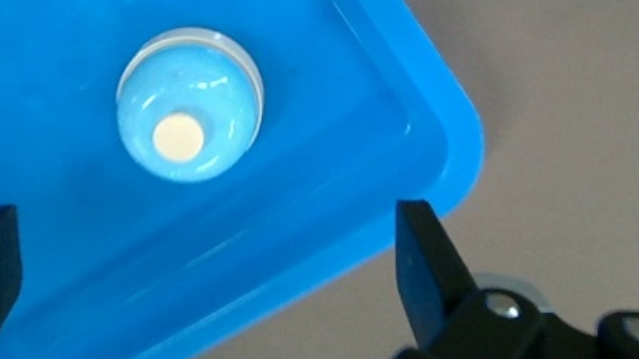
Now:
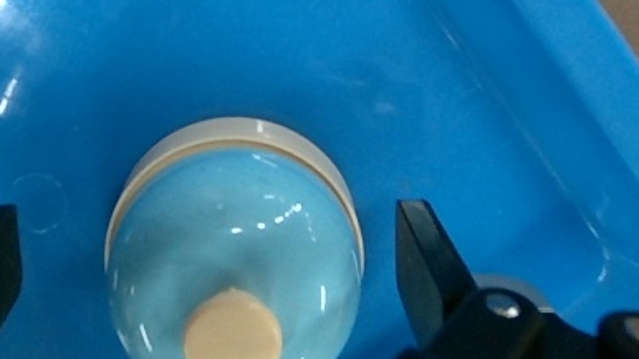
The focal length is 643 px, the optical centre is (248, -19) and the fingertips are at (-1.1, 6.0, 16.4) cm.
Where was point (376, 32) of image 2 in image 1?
out of view
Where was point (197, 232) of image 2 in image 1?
[166, 84]
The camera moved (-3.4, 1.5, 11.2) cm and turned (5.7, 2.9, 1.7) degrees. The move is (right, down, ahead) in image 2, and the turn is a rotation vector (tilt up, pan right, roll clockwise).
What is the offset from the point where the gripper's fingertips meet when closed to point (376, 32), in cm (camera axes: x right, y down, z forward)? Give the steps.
Match in image 1: out of view, so can't triangulate
Depth by eye ≈ 16.3 cm
Right of the camera = (x − centre x) × depth ÷ focal length = (376 − 248) × 16.3 ÷ 643 = 3.2 cm
Down from the camera = (y − centre y) × depth ÷ focal length = (32 − (-19)) × 16.3 ÷ 643 = 1.3 cm
Offset = (right, down, depth) − fingertips = (3.2, 1.3, 16.3) − (-1.1, 6.0, 16.4) = (4.3, -4.7, -0.1) cm
Between the fingers? no
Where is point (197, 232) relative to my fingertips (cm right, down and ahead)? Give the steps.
Match in image 1: (166, 84)
Lens distortion: small
Corrected for the turn = (166, 84) rotated by (-5.7, -2.9, -1.7) degrees = (135, 155)
Shift in y = 155 − 232 = -77 px
Pixels from centre = 155 − (-19) = 174 px
Depth = (focal length × move down − pixels from centre × move ahead) ÷ shift = (643 × 1.5 − 174 × 11.2) ÷ (-77) = (964.5 − 1948.8) ÷ (-77) = -984.3 ÷ (-77) = 12.8 cm
Right of the camera = (x − centre x) × depth ÷ focal length = (197 − 248) × 12.8 ÷ 643 = -1.0 cm
Down from the camera = (y − centre y) × depth ÷ focal length = (232 − (-19)) × 12.8 ÷ 643 = 5.0 cm
Offset = (right, down, depth) − fingertips = (-1.0, 5.0, 12.8) − (-1.1, 6.0, 16.4) = (0.1, -1.0, -3.6) cm
Between the fingers? maybe
